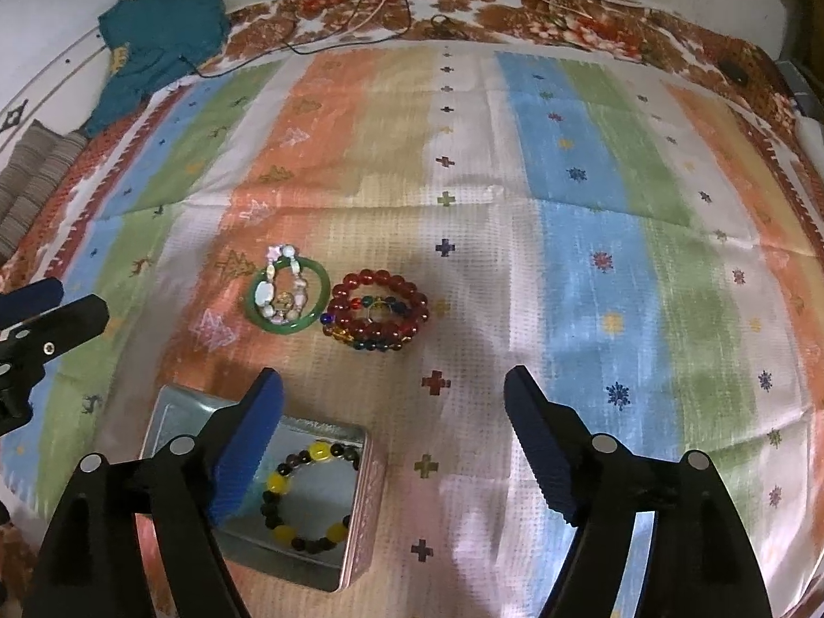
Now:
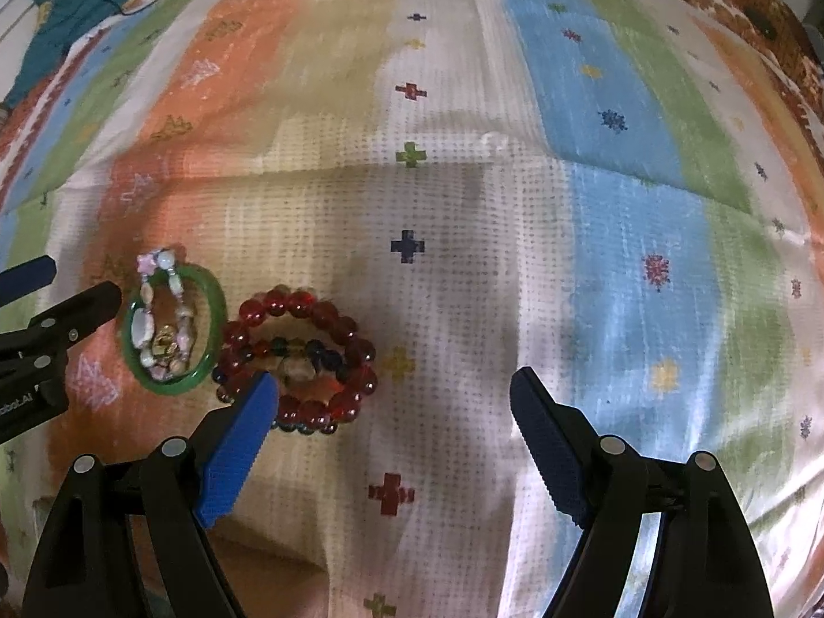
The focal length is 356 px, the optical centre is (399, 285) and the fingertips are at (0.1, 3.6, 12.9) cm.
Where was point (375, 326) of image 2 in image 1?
[427, 289]
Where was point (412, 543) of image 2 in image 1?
[449, 413]
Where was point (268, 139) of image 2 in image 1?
[355, 187]
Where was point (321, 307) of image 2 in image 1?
[394, 278]
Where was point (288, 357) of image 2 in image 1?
[372, 308]
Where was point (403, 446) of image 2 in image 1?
[443, 354]
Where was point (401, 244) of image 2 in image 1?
[441, 247]
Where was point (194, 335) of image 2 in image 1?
[306, 297]
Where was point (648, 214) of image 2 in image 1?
[596, 228]
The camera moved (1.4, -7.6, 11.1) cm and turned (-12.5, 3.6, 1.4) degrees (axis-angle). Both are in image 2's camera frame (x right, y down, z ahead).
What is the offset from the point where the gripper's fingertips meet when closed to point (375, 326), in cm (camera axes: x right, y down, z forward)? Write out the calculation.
Match in image 1: (427, 289)
Lens distortion: small
Corrected for the turn = (427, 289) rotated by (12.5, -3.6, -1.4) degrees = (404, 210)
Disparity in y = 210 - 326 = -116 px
Pixels from centre = 210 - 285 = -75 px
Depth = (focal length * move down - pixels from centre * move ahead) / disparity = (356 * (-7.6) - (-75) * 11.1) / (-116) = (-2705.6 - (-832.5)) / (-116) = -1873.1 / (-116) = 16.1 cm
Right of the camera = (x - centre x) * depth / focal length = (375 - 399) * 16.1 / 356 = -1.1 cm
Down from the camera = (y - centre y) * depth / focal length = (326 - 285) * 16.1 / 356 = 1.9 cm
From the fingertips = (right, down, depth) - fingertips = (-1.1, 1.9, 16.1) - (0.1, 3.6, 12.9) = (-1.2, -1.7, 3.2) cm
Between the fingers? no
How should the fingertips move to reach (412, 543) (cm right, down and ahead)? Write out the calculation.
Match in image 1: (449, 413)
Lens distortion: too large to triangulate
Estimated depth ≈ 12.3 cm
Right of the camera ≈ 0.6 cm
Down from the camera ≈ 11.0 cm
From the fingertips = (right, down, depth) - fingertips = (0.6, 11.0, 12.3) - (0.1, 3.6, 12.9) = (0.5, 7.4, -0.6) cm
Between the fingers? no
